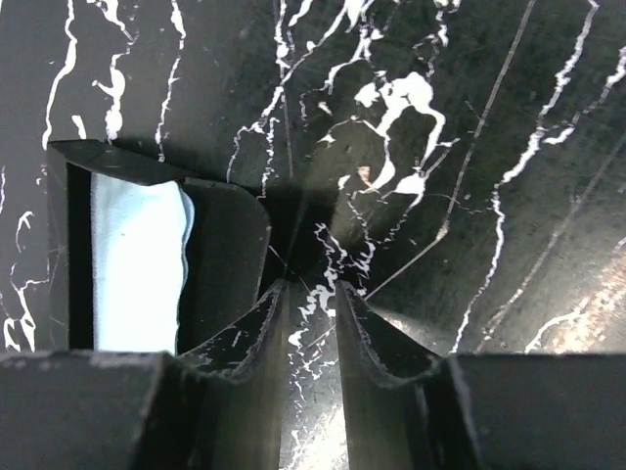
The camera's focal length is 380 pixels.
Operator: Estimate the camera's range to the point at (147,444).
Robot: approx. 3.5 centimetres
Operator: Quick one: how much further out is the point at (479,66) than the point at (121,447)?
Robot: approx. 8.6 centimetres
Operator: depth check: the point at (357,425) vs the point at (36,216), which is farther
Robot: the point at (36,216)
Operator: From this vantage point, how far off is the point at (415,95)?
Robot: approx. 12.5 centimetres
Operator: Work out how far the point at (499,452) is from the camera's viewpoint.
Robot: approx. 3.3 centimetres
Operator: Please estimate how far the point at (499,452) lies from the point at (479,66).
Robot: approx. 11.5 centimetres
